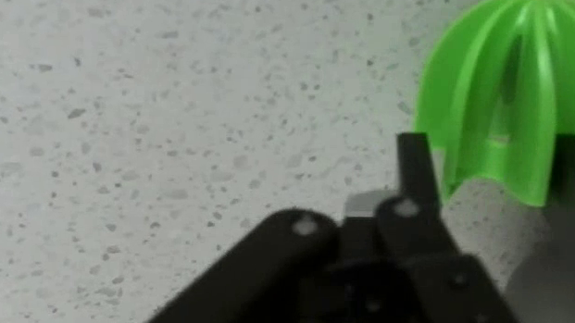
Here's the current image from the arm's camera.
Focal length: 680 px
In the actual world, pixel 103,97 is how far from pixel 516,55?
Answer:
111 millimetres
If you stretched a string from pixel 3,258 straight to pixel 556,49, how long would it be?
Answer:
177 millimetres
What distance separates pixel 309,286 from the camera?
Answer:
114 millimetres
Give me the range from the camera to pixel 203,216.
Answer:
228 millimetres
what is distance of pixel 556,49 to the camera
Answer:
156 millimetres
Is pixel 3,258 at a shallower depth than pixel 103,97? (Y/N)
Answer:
N
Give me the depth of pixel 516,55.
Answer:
162 millimetres
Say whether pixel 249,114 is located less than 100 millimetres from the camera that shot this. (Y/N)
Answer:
N
